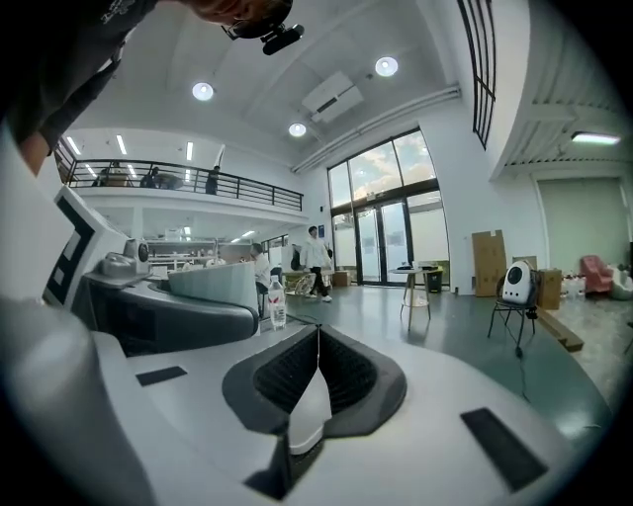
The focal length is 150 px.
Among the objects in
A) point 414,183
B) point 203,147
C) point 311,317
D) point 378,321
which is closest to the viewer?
point 378,321

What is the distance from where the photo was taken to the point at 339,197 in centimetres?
480.0

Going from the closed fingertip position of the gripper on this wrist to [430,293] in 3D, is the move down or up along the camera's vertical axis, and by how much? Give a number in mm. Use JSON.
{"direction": "down", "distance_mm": 851}

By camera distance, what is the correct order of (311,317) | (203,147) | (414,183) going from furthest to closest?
(203,147), (414,183), (311,317)

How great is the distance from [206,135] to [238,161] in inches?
50.39

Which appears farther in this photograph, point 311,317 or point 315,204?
point 315,204

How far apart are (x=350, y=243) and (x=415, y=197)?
89.03 inches

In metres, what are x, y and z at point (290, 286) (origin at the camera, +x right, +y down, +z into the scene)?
(-0.780, 0.982, 4.161)

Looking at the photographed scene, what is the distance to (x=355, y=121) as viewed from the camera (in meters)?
3.503

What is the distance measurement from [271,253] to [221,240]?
2.139m

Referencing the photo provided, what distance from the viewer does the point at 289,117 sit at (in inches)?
140.55

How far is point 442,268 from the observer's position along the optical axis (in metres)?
2.876

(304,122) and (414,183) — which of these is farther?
(304,122)

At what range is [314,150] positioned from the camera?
15.209 ft

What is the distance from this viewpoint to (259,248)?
2.475 meters

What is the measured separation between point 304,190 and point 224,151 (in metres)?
3.033

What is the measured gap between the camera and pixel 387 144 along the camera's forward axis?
360.7 cm

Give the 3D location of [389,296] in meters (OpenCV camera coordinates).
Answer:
(1.529, 0.970, 2.953)

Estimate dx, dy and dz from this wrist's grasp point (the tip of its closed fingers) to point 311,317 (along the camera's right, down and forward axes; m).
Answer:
(-0.100, 1.017, 2.196)

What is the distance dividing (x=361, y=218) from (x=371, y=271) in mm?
1570

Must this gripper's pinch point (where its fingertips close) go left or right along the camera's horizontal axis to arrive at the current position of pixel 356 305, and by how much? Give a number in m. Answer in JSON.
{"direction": "right", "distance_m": 0.741}

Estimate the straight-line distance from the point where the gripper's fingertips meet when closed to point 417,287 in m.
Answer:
3.939

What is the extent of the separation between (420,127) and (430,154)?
860 millimetres

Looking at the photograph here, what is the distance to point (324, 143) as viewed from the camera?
13.930ft

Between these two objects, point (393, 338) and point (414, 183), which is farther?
point (414, 183)

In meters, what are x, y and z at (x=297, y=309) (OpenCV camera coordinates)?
(-0.386, 1.100, 2.705)

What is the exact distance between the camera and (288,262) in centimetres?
527.3
